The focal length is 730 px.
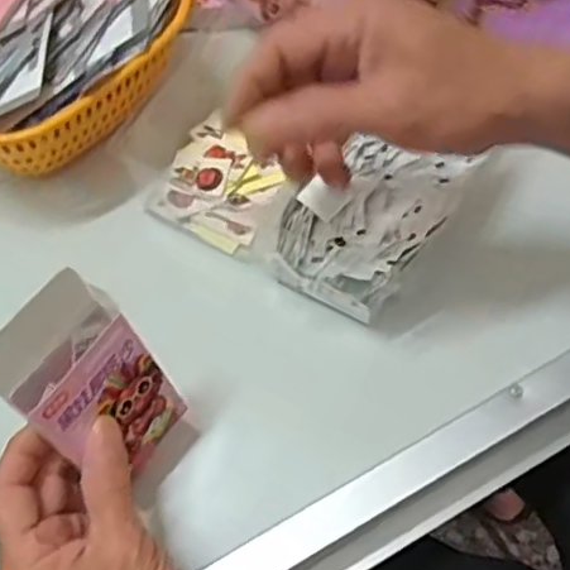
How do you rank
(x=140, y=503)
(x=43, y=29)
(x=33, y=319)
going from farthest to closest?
(x=43, y=29) → (x=140, y=503) → (x=33, y=319)

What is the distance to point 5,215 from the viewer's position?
50.3 cm

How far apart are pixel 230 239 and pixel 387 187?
0.108 meters

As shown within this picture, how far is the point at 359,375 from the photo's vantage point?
0.531 metres

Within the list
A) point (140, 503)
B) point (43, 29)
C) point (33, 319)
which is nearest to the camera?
point (33, 319)

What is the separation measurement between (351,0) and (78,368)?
0.674 feet

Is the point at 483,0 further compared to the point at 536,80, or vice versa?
the point at 483,0

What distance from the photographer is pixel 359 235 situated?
44.3 cm

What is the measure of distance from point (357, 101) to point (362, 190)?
13.2 cm

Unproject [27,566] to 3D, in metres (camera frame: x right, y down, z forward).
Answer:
(-0.121, 0.133, 0.325)

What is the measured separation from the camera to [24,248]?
0.494 metres

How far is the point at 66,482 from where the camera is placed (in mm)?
369

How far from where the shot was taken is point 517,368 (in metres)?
0.520

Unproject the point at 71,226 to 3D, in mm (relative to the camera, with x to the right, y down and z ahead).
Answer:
(-147, -40, 496)

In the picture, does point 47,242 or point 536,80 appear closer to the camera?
point 536,80

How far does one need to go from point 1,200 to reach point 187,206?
13.3 cm

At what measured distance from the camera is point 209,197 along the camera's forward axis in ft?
1.656

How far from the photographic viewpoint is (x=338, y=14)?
33.4 cm

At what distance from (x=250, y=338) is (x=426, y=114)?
247mm

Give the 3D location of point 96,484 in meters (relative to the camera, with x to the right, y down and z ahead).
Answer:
(-0.092, 0.097, 0.342)

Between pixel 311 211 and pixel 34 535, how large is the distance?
0.815ft

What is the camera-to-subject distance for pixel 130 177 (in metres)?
0.510

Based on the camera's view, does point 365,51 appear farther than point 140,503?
No
